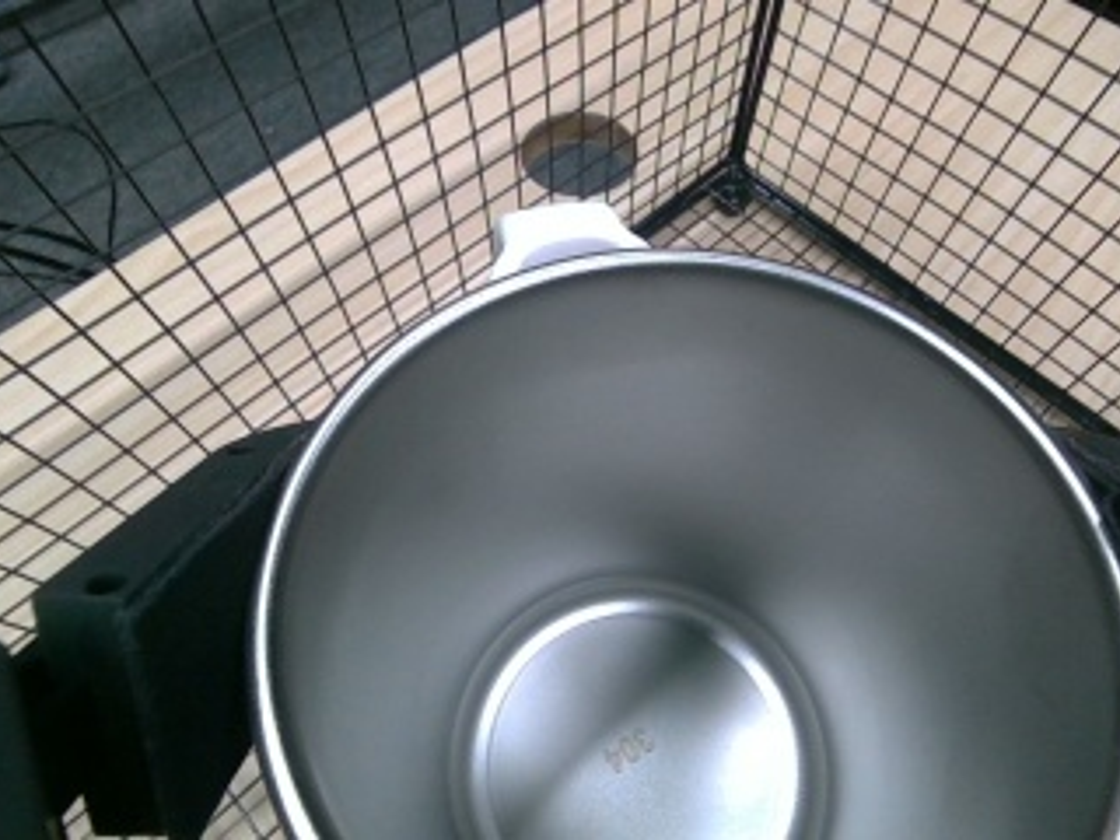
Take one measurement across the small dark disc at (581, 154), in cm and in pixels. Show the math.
True span: about 4.6 cm
Edge pixels: (523, 142), (630, 164)
Span in pixels = sqrt((630 - 523)^2 + (164 - 142)^2) = 109 px
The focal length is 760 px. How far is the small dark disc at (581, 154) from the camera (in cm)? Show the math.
Depth = focal length * true span / span in pixels = 760 * 4.6 / 109 = 32.1 cm
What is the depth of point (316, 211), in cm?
30.4
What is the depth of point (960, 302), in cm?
28.5
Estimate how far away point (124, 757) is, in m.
0.060
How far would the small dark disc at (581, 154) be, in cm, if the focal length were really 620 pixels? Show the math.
Depth = focal length * true span / span in pixels = 620 * 4.6 / 109 = 26.2 cm
